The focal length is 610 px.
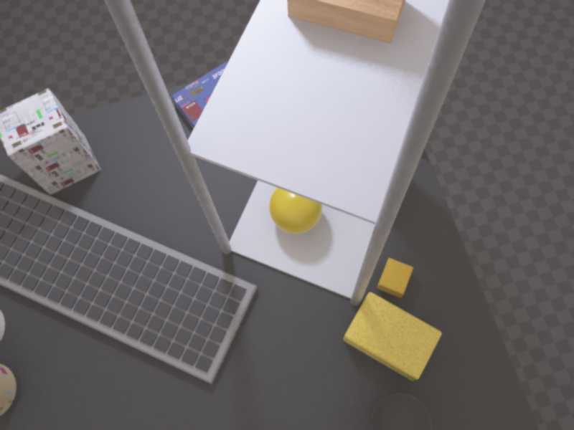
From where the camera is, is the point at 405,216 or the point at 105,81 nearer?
the point at 405,216

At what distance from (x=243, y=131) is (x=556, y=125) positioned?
139.2cm

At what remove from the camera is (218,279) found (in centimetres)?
77.3

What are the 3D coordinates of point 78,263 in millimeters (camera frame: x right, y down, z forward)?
(-267, 62, 786)

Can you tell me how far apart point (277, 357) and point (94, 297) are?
0.241 meters

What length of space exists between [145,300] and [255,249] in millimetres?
152

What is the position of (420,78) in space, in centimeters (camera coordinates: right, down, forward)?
(11.6, -11.9, 53.4)

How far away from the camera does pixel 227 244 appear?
30.24 inches

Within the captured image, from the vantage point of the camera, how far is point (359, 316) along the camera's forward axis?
0.728 meters

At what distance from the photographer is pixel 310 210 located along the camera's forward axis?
0.747 m

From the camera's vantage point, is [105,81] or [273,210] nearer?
[273,210]

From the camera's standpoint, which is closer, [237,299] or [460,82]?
[237,299]

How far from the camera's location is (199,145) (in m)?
0.518

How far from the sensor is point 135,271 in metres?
0.780

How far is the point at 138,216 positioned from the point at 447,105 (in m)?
1.131

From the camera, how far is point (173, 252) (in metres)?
0.787

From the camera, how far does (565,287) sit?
151.9 cm
